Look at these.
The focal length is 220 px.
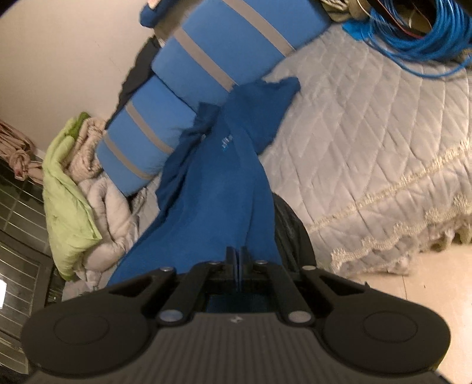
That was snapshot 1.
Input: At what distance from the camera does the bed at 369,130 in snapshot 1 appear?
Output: Somewhere near 27.8 centimetres.
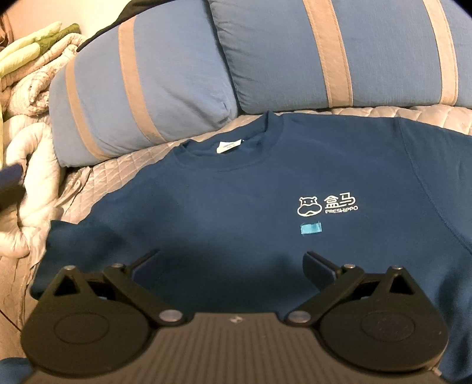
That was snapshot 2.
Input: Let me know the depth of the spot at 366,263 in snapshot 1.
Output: Roughly 31.4 centimetres from the viewpoint.
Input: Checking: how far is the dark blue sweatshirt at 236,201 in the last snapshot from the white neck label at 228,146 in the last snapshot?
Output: Around 10.1 centimetres, point to point.
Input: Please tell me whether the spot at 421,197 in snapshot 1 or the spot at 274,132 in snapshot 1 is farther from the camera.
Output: The spot at 274,132 in snapshot 1 is farther.
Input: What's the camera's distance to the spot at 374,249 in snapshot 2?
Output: 15.7 centimetres or so.
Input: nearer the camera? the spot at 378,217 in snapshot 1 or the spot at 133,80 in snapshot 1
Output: The spot at 378,217 in snapshot 1 sits closer.
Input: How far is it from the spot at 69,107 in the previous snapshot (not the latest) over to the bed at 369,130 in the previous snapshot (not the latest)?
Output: About 156.6 centimetres.
